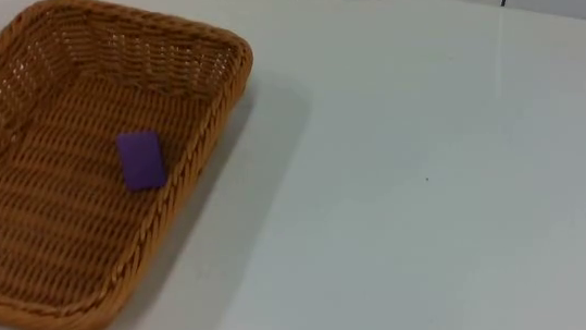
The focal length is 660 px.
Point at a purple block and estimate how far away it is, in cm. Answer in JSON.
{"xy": [139, 147], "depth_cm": 49.9}
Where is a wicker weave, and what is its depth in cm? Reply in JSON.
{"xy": [88, 71], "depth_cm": 58.8}
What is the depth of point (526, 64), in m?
0.660
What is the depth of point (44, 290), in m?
0.444
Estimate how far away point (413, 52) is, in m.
0.660
